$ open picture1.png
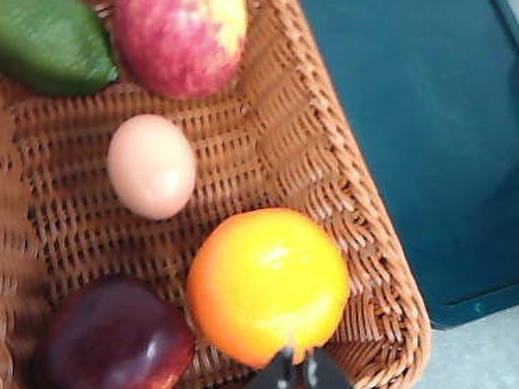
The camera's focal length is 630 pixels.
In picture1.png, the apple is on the left.
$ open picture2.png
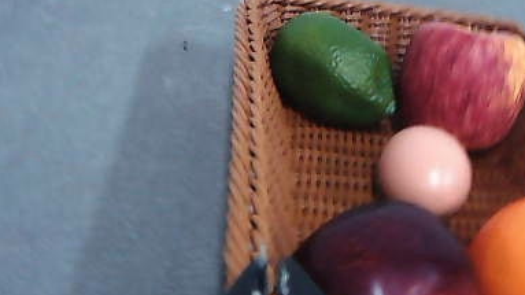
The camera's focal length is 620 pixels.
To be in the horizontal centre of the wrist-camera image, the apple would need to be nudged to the left.
